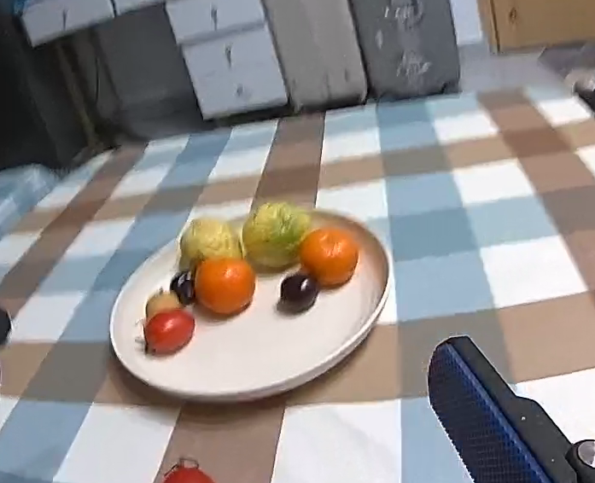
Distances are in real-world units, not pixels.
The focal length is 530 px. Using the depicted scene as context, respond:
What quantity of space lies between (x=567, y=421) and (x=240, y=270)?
233mm

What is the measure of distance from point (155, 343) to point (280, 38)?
165.8 centimetres

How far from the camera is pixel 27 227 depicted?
1.956ft

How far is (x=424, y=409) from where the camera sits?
272 mm

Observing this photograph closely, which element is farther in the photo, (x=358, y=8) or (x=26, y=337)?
(x=358, y=8)

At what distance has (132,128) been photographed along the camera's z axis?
7.680 ft

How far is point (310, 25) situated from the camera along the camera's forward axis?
174.8 cm

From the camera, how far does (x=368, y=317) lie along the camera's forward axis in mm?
331

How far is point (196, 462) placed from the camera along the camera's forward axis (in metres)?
0.270

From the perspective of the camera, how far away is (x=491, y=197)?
1.411ft

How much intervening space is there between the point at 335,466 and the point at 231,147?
1.582ft

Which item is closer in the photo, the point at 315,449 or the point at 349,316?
the point at 315,449

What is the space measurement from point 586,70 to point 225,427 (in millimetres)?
2164

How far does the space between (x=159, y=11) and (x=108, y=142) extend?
25.82 inches

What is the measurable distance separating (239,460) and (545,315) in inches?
8.00

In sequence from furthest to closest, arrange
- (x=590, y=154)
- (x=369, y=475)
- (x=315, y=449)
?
(x=590, y=154)
(x=315, y=449)
(x=369, y=475)

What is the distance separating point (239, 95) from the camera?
76.49 inches

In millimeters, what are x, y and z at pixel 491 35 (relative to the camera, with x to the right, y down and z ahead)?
(924, -916, 2172)

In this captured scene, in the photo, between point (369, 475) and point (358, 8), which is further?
point (358, 8)

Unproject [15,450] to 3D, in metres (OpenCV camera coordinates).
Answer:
(-0.179, 0.144, 0.290)

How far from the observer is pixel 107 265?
18.74 inches

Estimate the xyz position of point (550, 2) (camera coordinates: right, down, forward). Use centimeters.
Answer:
(121.5, -105.2, 204.6)

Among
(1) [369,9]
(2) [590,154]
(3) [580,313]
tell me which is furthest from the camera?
(1) [369,9]
